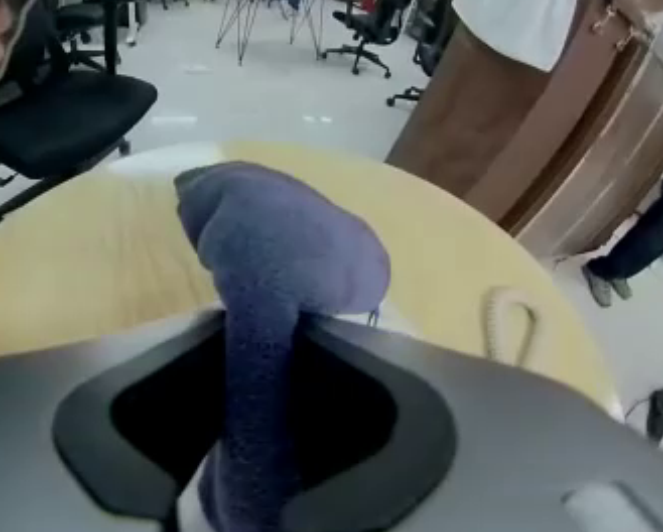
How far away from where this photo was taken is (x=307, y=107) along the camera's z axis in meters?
1.766

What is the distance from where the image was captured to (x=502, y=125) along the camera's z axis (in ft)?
2.071

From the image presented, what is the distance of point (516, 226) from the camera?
0.935m

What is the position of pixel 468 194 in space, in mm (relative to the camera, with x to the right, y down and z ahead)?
(362, -168, 770)

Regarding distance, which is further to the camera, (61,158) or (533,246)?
(533,246)

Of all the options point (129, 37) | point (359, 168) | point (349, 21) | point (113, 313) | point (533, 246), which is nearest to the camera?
point (113, 313)

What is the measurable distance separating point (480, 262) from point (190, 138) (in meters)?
1.473

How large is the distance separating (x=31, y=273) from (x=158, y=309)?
102 mm

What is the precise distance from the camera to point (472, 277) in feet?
0.977

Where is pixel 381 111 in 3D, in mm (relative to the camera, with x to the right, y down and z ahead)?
(402, -1072, 1995)

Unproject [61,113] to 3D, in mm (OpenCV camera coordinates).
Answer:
(-739, -369, 545)

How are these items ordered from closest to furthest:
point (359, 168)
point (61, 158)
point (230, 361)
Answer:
point (230, 361), point (359, 168), point (61, 158)

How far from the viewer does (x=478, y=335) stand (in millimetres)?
263

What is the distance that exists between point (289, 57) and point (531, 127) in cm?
231.3

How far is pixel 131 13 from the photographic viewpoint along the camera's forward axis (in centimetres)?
155.9

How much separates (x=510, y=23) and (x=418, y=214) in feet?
1.800

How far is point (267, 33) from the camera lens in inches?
94.26

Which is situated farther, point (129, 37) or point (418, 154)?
point (129, 37)

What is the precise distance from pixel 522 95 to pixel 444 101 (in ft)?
0.848

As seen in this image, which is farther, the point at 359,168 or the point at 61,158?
the point at 61,158

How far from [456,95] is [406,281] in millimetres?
706

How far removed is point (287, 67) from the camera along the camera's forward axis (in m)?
2.042

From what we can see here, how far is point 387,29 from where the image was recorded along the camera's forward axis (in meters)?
2.009
